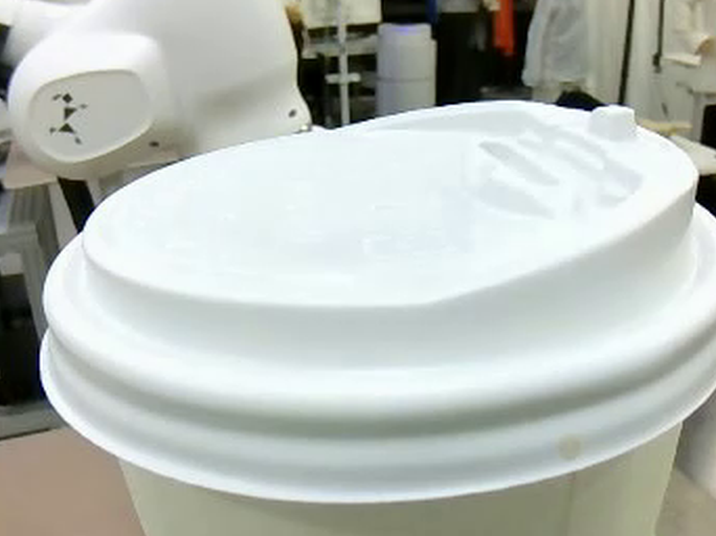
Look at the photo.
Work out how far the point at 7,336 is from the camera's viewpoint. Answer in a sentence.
From where the picture was taken, the point at 7,336 is about 255 centimetres away.
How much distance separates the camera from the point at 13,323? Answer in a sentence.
The point at 13,323 is at a depth of 261 centimetres.
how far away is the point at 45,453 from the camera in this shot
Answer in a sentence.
The point at 45,453 is at a depth of 84 centimetres.
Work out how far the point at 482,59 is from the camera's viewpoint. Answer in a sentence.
From where the picture was taken, the point at 482,59 is about 529 centimetres away.
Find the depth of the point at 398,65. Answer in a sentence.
Looking through the camera, the point at 398,65 is about 454 centimetres away.
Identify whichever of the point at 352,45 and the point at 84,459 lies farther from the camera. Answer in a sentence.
Of the point at 352,45 and the point at 84,459, the one farther from the camera is the point at 352,45.
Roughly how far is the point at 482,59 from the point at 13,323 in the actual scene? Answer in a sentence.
Measured in 3D, the distance from the point at 482,59 to the point at 13,323 is 383 centimetres.
